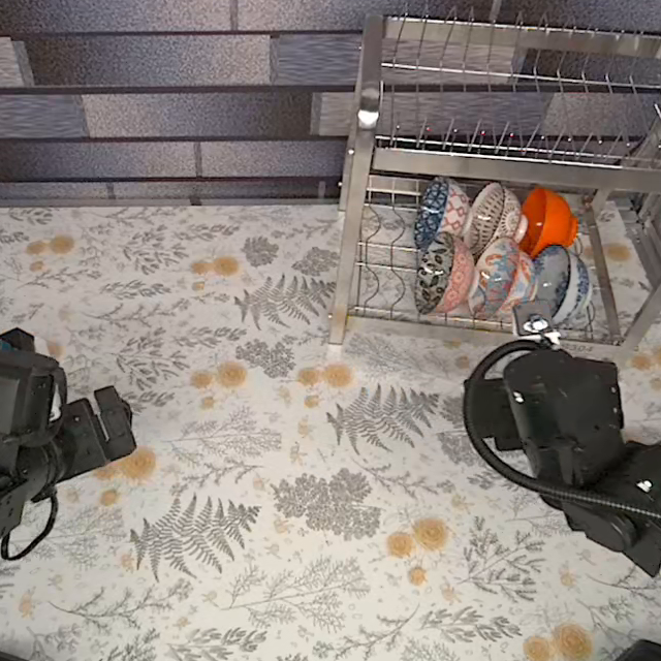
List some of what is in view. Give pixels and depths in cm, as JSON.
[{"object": "blue dotted pattern bowl", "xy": [435, 199], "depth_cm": 116.1}, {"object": "black white floral bowl", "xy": [432, 262], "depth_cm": 109.4}, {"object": "white lattice pattern bowl", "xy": [485, 212], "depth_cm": 115.8}, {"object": "orange bowl", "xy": [548, 220], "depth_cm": 106.2}, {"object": "red blue floral bowl", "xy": [501, 283], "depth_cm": 107.9}]
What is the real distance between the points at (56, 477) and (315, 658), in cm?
36.6
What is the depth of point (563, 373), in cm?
58.7
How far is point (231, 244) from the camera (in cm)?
118.4
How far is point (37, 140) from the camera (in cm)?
118.1
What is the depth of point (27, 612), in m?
0.838
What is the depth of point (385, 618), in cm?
83.5
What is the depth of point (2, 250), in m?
1.180
